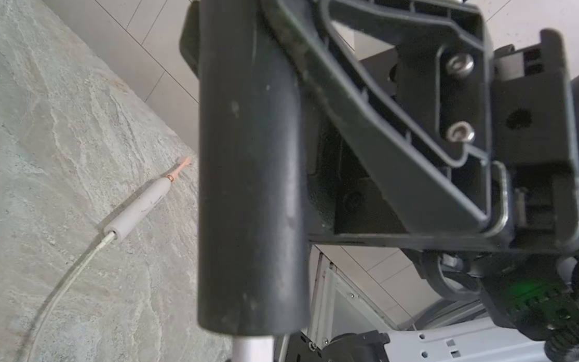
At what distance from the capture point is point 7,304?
0.283m

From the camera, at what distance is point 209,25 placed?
7.8cm

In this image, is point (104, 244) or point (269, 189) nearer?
point (269, 189)

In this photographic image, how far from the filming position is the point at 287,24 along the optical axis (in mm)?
75

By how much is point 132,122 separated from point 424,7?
0.509 m

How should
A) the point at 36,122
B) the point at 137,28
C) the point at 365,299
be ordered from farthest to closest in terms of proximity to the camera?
the point at 365,299 > the point at 137,28 > the point at 36,122

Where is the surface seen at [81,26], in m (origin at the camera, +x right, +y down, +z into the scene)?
(-0.377, -0.262, 0.588)

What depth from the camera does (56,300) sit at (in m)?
0.309

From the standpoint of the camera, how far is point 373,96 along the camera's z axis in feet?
0.293

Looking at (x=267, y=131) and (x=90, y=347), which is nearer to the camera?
(x=267, y=131)

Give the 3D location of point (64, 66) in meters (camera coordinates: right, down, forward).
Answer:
(-0.339, -0.161, 0.488)

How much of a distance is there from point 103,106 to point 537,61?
1.731ft

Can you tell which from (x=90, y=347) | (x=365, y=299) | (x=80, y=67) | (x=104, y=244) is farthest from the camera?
(x=365, y=299)

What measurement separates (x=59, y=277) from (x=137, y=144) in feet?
0.760

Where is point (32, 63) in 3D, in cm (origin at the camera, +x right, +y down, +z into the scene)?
(-35.9, -15.3, 44.7)

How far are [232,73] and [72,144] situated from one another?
1.433 ft

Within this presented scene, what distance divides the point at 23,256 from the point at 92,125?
209 mm

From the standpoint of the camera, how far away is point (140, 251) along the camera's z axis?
410 millimetres

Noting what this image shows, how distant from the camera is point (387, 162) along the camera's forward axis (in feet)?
0.309

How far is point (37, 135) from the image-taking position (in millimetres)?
390

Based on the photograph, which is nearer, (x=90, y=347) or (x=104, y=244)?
(x=90, y=347)

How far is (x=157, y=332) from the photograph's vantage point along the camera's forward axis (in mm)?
371

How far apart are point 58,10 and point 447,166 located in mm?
721
